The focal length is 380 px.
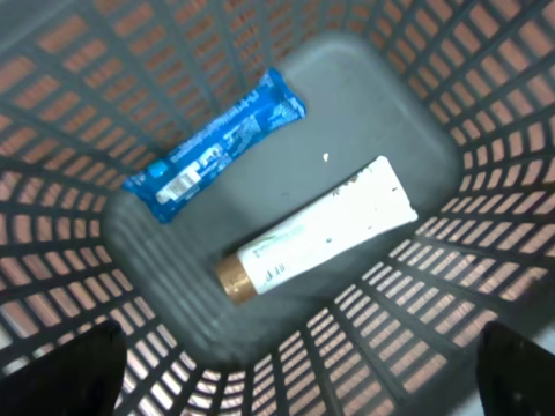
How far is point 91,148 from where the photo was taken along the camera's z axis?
1.016 ft

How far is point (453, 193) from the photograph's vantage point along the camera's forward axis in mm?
390

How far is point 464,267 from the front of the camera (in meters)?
0.255

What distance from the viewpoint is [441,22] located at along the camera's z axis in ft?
1.015

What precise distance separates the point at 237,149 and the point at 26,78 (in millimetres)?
198

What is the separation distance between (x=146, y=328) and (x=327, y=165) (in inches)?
9.58

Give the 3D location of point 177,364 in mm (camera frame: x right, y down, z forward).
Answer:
(-93, 146, 354)

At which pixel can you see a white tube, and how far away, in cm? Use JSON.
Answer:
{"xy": [323, 225], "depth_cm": 37.8}

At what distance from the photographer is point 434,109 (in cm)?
38.8

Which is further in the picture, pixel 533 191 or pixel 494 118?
pixel 494 118

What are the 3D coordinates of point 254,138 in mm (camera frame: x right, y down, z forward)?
(-23, -72, 390)

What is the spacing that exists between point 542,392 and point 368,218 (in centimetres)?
32.1

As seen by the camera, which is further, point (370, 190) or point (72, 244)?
point (370, 190)

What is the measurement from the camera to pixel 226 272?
0.361 metres

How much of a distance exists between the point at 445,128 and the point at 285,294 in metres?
0.247

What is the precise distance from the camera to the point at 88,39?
22.2 cm

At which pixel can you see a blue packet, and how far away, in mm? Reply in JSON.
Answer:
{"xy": [214, 146], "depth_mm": 376}

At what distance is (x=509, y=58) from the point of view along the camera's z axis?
0.908ft

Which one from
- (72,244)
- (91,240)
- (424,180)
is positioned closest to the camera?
(72,244)
